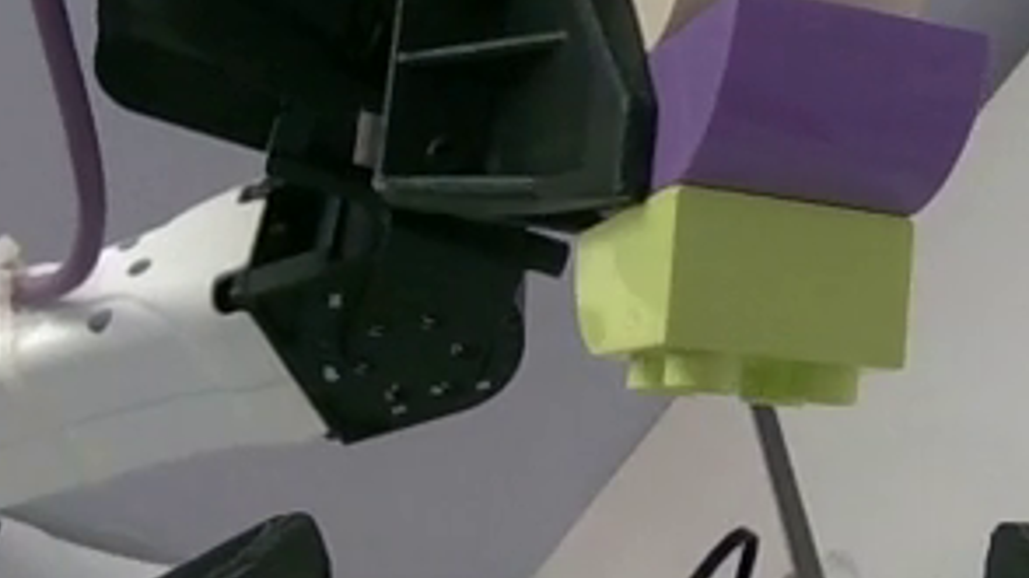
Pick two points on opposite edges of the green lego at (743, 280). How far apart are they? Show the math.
Actual size ≈ 2.4 cm
Edge pixels: (732, 393), (752, 198)
Size in the image = √((752 − 732)² + (393 − 198)²) = 196 px
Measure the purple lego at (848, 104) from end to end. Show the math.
Actual size ≈ 3.9 cm
Edge pixels: (656, 82), (973, 119)
Size in the image = √((973 − 656)² + (119 − 82)²) = 319 px
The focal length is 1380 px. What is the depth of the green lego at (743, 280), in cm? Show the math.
Depth = focal length × actual size ÷ size in the image = 1380 × 2.4 ÷ 196 = 16.9 cm
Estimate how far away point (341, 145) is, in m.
0.329
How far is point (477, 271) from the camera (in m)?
0.351
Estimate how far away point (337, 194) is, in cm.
33.7
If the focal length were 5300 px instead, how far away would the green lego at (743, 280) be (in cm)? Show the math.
Depth = focal length × actual size ÷ size in the image = 5300 × 2.4 ÷ 196 = 64.9 cm
